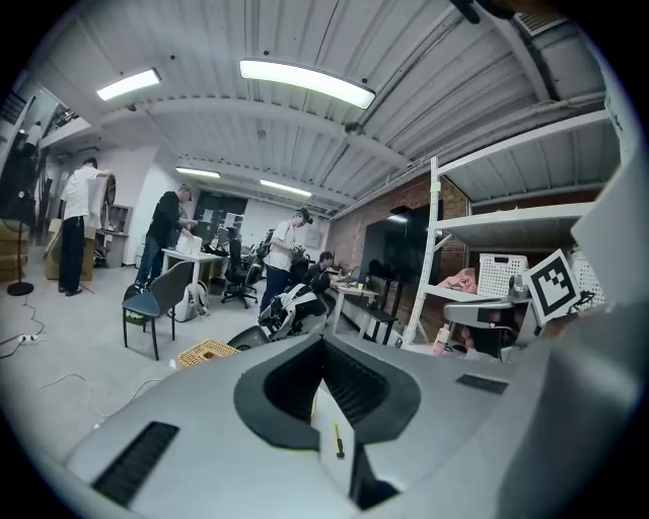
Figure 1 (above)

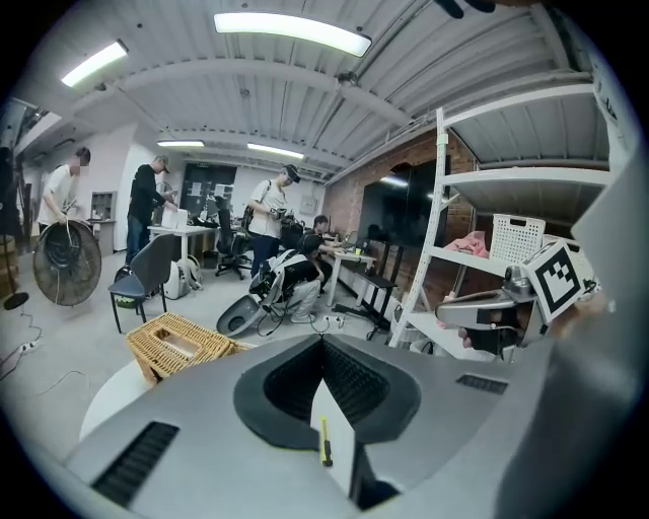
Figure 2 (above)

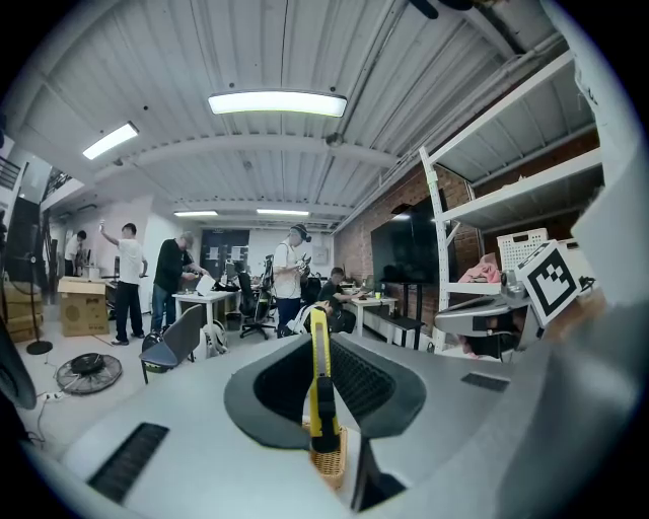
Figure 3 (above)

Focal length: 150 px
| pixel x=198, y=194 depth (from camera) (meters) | 2.88 |
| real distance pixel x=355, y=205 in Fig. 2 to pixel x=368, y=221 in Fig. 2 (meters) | 1.36 |
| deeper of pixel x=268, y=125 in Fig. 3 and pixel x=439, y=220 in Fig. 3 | pixel x=268, y=125 in Fig. 3 |
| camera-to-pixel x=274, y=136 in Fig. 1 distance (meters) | 2.09 |
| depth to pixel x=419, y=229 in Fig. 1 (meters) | 1.22 |
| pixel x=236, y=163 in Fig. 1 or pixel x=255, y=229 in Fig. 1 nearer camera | pixel x=236, y=163 in Fig. 1 |
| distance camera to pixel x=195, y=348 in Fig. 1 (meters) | 0.28 |
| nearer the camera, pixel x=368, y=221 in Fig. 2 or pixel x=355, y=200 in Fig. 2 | pixel x=368, y=221 in Fig. 2 |
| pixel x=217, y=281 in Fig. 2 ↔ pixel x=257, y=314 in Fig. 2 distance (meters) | 1.24 |
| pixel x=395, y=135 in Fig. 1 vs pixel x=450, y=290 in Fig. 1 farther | pixel x=395, y=135 in Fig. 1 |
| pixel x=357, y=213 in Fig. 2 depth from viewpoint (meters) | 2.84 |
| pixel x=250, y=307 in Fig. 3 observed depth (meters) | 2.26 |
